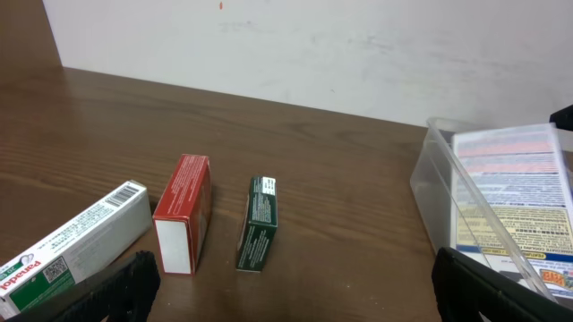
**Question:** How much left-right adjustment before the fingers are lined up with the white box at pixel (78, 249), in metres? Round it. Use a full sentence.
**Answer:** Laterally, the white box at pixel (78, 249) lies away from the gripper tips by 0.16 metres to the left.

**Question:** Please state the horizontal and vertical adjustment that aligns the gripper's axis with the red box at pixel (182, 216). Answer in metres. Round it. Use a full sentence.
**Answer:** In the end effector's frame, pointing the fingers straight at the red box at pixel (182, 216) calls for a shift of 0.08 metres to the left and 0.06 metres down.

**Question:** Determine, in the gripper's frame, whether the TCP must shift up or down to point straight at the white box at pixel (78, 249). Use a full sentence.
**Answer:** In the tool frame, the vertical direction toward the white box at pixel (78, 249) is down.

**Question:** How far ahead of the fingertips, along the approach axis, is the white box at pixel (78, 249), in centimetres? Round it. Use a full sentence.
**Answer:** Measured along the approach axis, the fingertips are short of the white box at pixel (78, 249) by 10 centimetres.

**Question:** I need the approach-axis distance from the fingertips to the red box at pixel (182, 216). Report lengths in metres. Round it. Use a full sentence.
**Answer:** Projected onto the approach axis, the distance from the fingertips to the red box at pixel (182, 216) comes to 0.11 metres.

